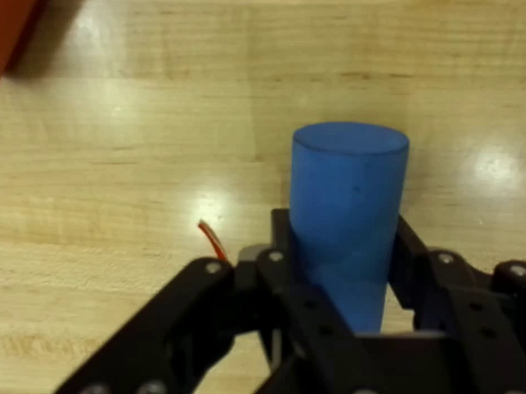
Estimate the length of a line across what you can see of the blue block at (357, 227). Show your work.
True size ~ 3.6 cm
Endpoints: (289, 217), (395, 233)
Size in pixels = sqrt((395 - 289)**2 + (233 - 217)**2) = 107 px
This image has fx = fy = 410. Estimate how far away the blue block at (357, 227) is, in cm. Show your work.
Distance = focal length * true size / size in pixels = 410 * 3.6 / 107 = 13.8 cm
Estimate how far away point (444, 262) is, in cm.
12.3
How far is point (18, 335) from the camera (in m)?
0.24
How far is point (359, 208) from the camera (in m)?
0.13
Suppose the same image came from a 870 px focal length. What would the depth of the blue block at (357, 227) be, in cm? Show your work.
Distance = focal length * true size / size in pixels = 870 * 3.6 / 107 = 29.3 cm
